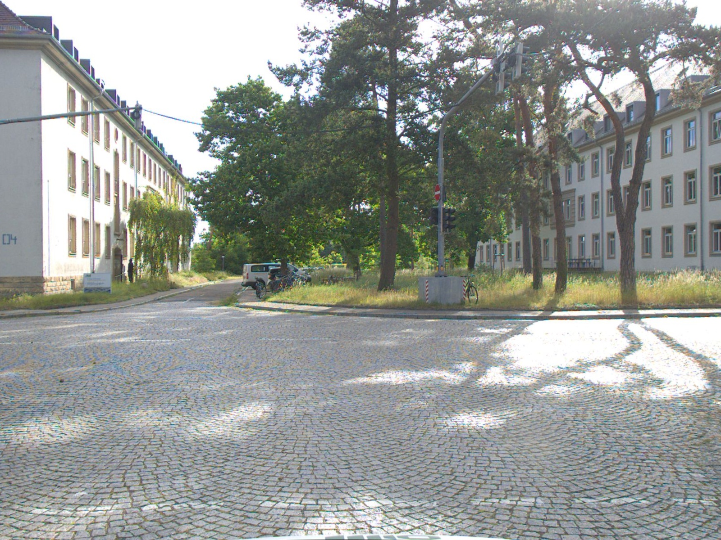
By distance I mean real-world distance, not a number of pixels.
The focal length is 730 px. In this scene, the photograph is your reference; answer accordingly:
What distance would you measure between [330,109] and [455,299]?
954 cm

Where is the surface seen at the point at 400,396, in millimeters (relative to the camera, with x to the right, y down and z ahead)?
(470, 1437, 8657)

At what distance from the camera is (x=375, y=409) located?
7863 millimetres

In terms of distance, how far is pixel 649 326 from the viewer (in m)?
18.5

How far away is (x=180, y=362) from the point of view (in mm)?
11762

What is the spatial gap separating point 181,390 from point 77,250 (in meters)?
35.0

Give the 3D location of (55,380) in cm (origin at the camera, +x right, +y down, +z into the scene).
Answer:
(-420, 146, 994)

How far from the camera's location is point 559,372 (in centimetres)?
1089

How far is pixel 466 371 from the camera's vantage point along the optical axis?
10934 mm

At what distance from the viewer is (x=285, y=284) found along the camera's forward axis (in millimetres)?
38504

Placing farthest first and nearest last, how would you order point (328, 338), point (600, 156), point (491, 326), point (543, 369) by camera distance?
1. point (600, 156)
2. point (491, 326)
3. point (328, 338)
4. point (543, 369)

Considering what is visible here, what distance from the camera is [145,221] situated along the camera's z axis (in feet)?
176

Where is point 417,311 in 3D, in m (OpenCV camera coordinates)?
(1.96, 1.37, 25.07)

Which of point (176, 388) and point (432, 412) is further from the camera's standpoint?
point (176, 388)

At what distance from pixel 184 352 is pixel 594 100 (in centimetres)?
1627

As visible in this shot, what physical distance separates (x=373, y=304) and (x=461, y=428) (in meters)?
19.8

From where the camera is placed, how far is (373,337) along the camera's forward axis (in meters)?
15.9

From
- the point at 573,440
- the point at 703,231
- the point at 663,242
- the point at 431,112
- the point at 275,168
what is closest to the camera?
the point at 573,440

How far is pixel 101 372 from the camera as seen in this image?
420 inches

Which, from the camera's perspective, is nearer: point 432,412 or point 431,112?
point 432,412

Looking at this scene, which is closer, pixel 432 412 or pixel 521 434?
pixel 521 434

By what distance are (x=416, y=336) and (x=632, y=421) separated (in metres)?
8.99

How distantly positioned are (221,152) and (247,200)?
751 cm
